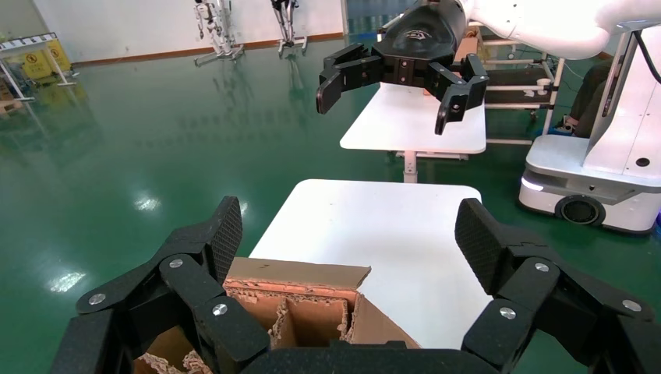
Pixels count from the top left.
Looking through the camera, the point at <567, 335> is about 10.3 cm away.
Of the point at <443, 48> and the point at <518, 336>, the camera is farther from the point at <443, 48>.
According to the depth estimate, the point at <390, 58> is 30.8 cm from the camera.
